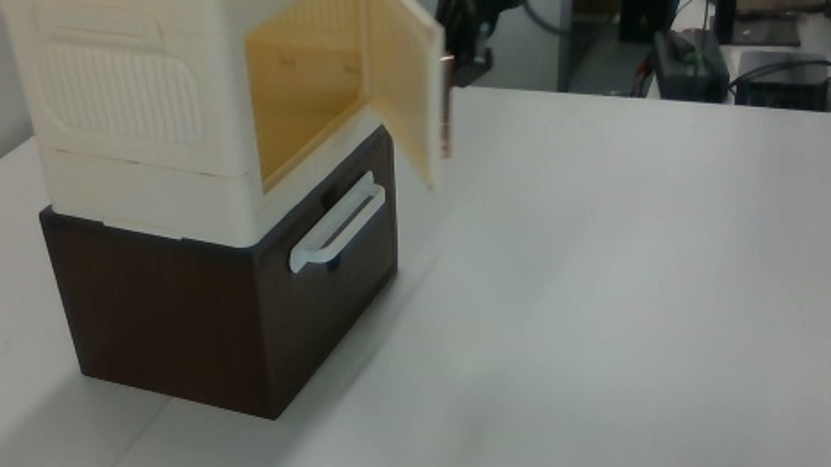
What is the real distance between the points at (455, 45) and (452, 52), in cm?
0.8
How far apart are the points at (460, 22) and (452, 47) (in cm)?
2.7
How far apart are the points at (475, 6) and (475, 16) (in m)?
0.011
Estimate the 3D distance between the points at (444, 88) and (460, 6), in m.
0.077
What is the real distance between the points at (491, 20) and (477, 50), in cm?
2.9
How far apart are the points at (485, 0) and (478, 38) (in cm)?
3.3
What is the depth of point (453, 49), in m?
1.021
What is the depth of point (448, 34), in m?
1.030
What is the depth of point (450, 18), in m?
1.019
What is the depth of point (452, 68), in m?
1.009
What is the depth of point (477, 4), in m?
0.977
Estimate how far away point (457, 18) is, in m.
0.995
